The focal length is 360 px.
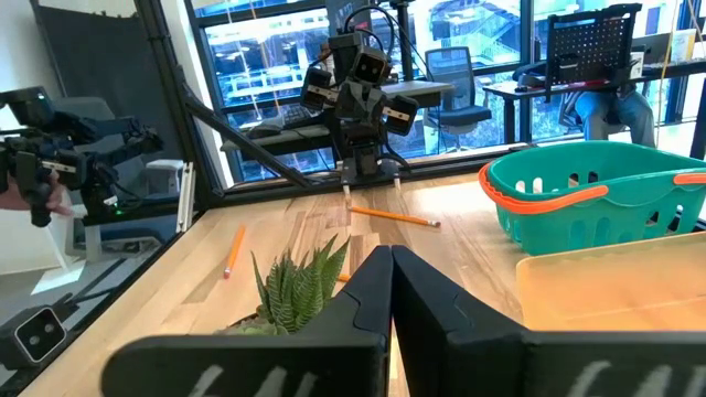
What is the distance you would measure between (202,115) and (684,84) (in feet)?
14.175

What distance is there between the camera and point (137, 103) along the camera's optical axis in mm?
3013

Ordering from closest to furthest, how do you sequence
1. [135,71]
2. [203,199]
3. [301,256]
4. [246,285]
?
[246,285]
[301,256]
[203,199]
[135,71]

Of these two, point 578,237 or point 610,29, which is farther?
point 610,29

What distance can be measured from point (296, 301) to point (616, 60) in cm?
260.7

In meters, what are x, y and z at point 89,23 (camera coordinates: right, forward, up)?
(-2.141, 2.794, 1.392)

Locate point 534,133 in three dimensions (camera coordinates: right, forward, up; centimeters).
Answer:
(166.8, 340.0, 62.7)

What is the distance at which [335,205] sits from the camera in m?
0.696

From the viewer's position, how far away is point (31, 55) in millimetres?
2526

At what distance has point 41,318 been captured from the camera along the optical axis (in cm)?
37.1

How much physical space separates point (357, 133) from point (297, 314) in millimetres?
523

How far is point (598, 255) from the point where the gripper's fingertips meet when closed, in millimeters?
286

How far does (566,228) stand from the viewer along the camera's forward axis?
38.1 cm

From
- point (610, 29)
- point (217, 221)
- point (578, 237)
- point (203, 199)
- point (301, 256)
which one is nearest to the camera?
point (578, 237)

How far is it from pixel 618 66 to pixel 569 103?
1084 millimetres

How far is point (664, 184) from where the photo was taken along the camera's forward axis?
352 millimetres

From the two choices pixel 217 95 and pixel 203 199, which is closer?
pixel 203 199

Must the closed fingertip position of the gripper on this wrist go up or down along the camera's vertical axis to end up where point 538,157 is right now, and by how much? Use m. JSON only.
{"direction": "up", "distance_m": 0.079}

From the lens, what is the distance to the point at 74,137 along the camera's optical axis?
2.394 feet

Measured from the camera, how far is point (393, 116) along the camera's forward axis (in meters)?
0.613

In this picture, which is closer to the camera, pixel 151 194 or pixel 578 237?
pixel 578 237

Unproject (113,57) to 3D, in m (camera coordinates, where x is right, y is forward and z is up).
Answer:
(-2.035, 2.905, 1.166)

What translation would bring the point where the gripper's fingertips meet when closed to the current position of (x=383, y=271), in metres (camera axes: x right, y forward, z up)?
(-0.005, -0.024, 0.001)

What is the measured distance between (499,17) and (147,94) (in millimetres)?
3394

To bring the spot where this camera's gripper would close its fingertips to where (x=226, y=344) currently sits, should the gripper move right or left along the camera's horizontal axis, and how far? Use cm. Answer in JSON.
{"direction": "left", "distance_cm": 2.3}

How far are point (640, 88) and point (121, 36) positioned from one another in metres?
4.146

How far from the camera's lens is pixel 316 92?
1.919ft
